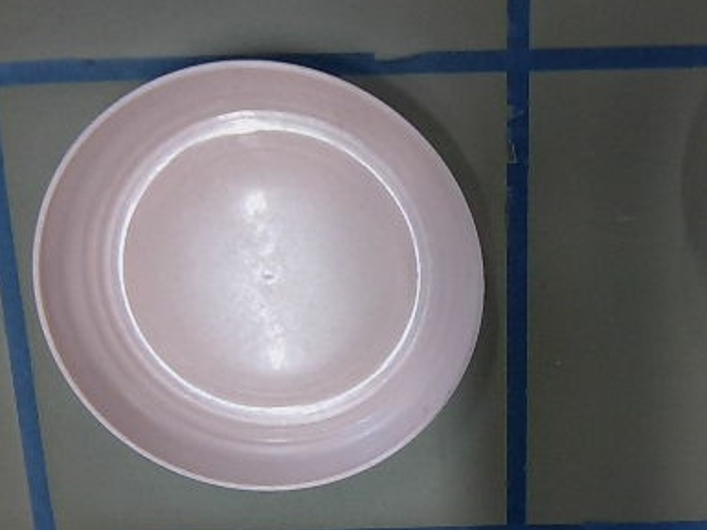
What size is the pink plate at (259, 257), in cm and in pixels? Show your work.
Physical size ≈ 20.2 cm
Edge pixels: (33, 276), (482, 276)
Size in the image = 482 - 33 = 449 px
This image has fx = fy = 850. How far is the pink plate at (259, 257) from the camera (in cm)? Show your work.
Depth = focal length * physical size / size in the image = 850 * 20.2 / 449 = 38.2 cm
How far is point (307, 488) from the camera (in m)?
0.430
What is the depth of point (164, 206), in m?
0.385
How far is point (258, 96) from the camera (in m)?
0.373
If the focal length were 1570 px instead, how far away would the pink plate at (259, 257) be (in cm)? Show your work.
Depth = focal length * physical size / size in the image = 1570 * 20.2 / 449 = 70.6 cm
